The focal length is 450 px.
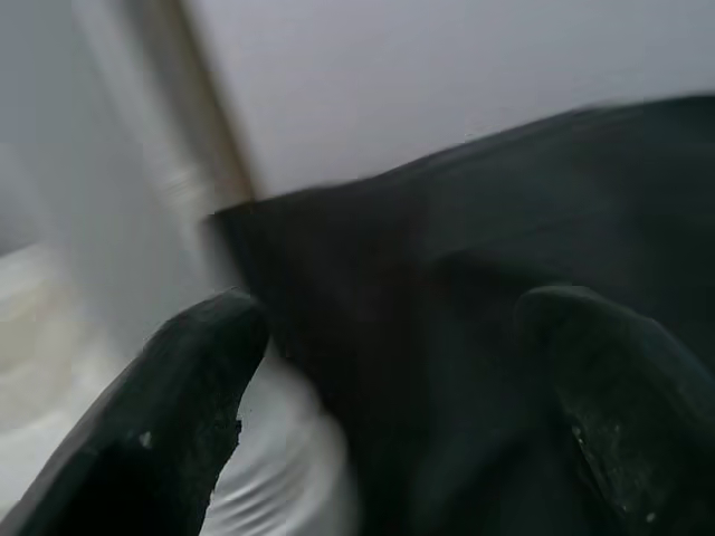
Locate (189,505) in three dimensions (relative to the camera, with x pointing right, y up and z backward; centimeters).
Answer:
(-2.5, -3.6, -6.7)

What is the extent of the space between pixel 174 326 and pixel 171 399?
1.6 cm

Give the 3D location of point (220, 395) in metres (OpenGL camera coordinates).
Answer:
(-0.023, -0.023, -0.077)

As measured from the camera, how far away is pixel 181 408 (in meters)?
0.06

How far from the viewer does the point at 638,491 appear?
6.6 cm

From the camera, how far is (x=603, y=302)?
0.302ft

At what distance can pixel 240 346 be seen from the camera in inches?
3.32

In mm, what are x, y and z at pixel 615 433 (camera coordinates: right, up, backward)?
(39, -26, -69)

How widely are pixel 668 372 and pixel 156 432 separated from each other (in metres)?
0.07

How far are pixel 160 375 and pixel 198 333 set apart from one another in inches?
0.41

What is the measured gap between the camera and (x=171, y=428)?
6.1 centimetres

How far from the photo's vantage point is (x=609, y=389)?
7.1 centimetres

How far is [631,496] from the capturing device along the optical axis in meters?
0.07

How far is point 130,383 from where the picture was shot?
6.3cm

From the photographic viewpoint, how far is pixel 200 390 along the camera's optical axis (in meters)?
0.07
